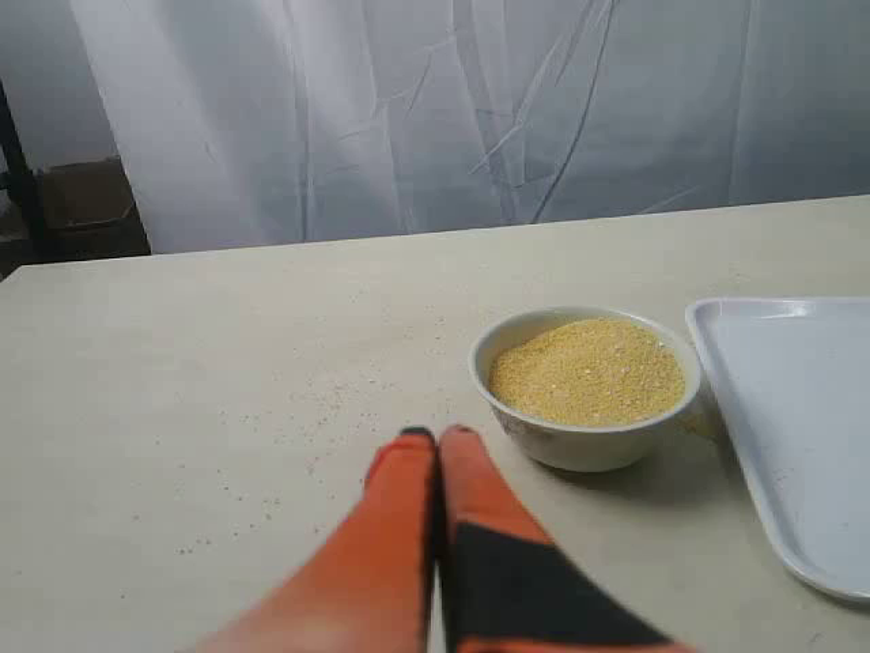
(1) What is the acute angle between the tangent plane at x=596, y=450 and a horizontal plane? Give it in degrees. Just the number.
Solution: 72
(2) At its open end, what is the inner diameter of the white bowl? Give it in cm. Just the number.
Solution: 11.9
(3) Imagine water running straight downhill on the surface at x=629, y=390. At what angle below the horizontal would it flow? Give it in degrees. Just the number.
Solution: 4
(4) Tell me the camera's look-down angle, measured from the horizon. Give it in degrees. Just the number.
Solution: 31
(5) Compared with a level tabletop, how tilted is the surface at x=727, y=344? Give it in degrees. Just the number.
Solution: 0
